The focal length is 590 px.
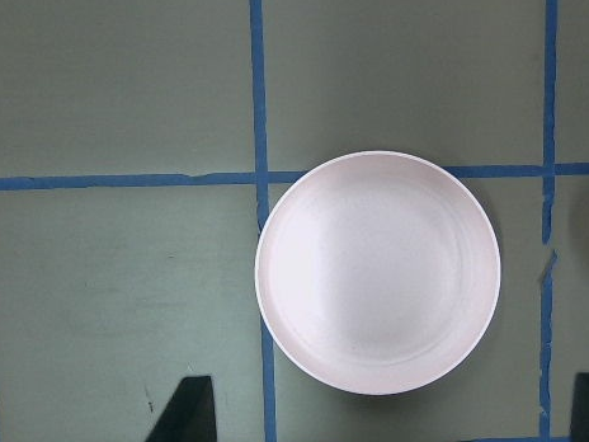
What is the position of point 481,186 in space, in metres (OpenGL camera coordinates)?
(0.156, 0.029, -0.487)

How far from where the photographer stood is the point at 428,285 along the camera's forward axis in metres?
0.491

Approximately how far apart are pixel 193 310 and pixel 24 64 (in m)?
0.242

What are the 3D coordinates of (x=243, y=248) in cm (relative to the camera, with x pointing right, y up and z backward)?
(-4.3, -2.3, -50.5)

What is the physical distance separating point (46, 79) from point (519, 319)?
0.440 metres

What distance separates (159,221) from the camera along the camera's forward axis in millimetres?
508

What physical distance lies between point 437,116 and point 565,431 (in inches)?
11.65

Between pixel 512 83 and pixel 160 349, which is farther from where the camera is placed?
pixel 160 349

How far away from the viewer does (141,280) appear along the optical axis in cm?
51.2

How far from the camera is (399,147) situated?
0.490 metres

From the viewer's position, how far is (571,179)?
48.1 centimetres

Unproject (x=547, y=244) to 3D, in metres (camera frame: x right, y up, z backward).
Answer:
(0.214, -0.020, -0.486)

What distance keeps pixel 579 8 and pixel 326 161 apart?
0.795 ft

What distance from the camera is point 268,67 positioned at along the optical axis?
494 mm

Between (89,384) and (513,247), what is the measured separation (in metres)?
0.380

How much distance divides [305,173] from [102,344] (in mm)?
226

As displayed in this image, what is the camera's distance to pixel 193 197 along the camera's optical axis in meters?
0.505

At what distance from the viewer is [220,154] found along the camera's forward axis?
1.644ft

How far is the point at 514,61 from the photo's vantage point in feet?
1.570

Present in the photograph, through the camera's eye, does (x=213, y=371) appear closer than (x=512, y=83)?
No

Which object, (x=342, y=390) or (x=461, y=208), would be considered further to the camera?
(x=342, y=390)
